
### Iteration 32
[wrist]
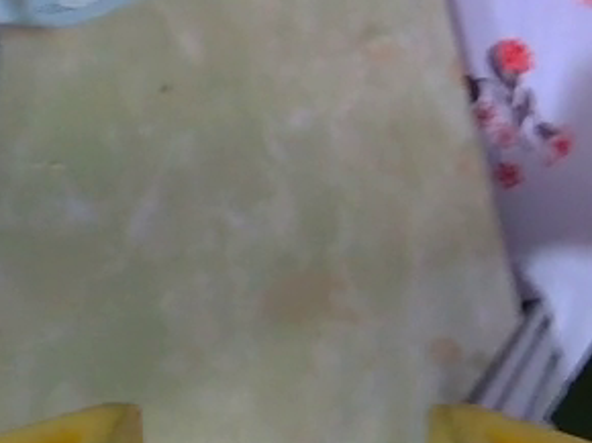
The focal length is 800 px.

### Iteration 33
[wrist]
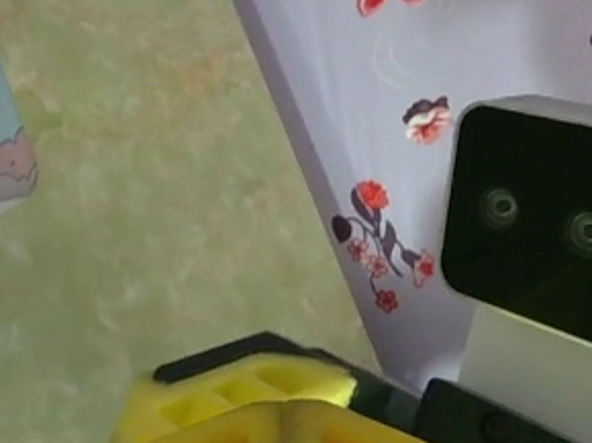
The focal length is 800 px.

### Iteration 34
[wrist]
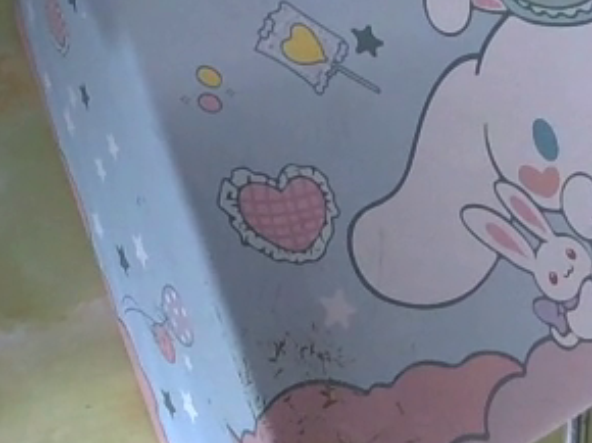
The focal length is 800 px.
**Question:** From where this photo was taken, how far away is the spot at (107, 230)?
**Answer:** roughly 0.165 m

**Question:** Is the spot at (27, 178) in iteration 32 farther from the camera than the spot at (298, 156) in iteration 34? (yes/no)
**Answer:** yes

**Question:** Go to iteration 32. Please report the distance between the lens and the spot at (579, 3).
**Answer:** roughly 0.595 m

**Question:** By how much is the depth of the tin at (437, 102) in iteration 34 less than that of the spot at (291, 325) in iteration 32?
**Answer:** 0.182 m

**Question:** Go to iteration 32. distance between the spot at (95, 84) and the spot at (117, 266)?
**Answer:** roughly 0.057 m

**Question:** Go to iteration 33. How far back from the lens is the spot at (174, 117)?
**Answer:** roughly 0.525 m

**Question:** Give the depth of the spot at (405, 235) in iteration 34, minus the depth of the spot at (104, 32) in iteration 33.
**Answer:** -0.358 m

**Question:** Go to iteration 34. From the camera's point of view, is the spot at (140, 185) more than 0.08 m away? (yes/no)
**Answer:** yes

